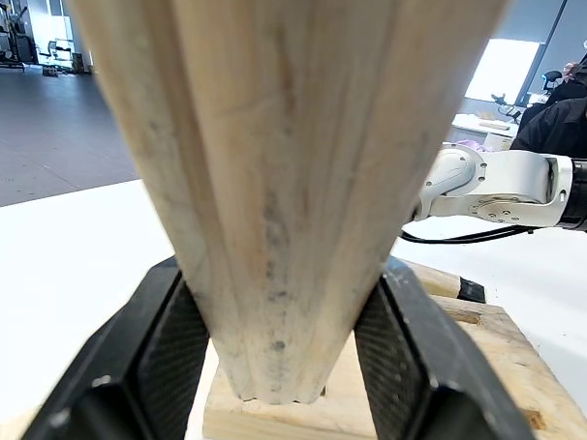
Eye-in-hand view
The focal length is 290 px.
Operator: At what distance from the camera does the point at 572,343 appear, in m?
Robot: About 0.297 m
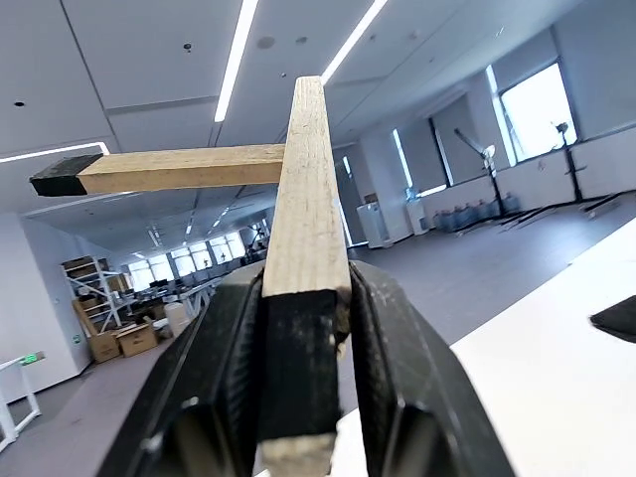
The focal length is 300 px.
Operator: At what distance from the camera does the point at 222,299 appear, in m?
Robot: About 0.066 m
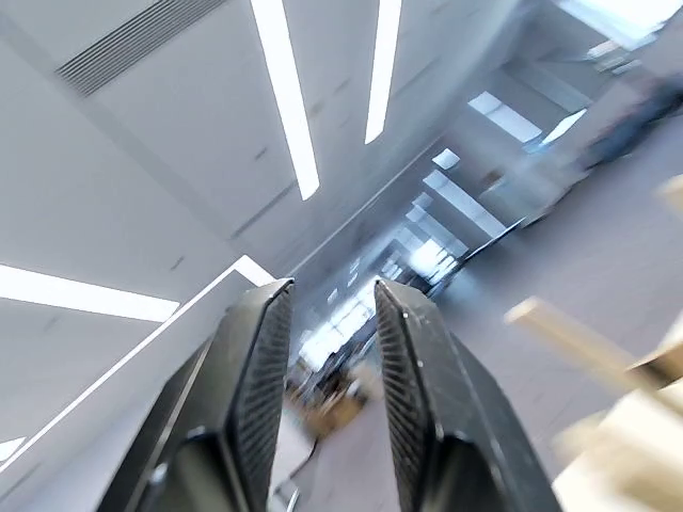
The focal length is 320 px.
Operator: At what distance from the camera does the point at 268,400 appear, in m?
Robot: About 0.069 m
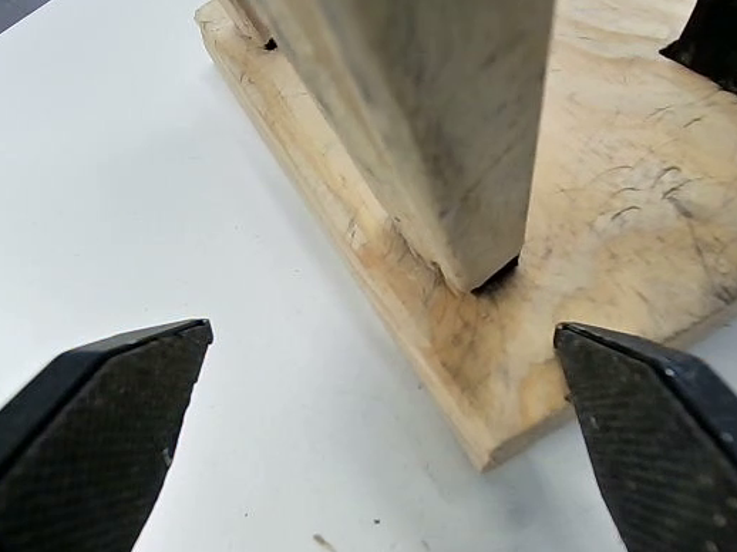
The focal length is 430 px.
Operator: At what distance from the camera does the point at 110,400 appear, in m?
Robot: About 0.066 m
